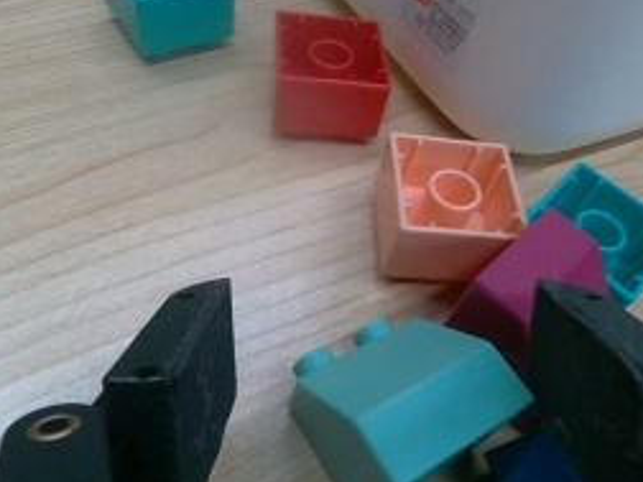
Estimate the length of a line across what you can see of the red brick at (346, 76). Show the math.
Physical size ≈ 3.2 cm
Edge pixels: (277, 75), (389, 78)
Apparent size = sqrt((389 - 277)^2 + (78 - 75)^2) = 112 px
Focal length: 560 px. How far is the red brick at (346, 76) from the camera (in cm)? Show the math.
Depth = focal length * physical size / apparent size = 560 * 3.2 / 112 = 16.0 cm
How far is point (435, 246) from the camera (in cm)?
13.0
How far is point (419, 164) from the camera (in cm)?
14.5
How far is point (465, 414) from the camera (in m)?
0.085
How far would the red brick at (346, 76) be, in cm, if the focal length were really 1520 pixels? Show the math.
Depth = focal length * physical size / apparent size = 1520 * 3.2 / 112 = 43.4 cm
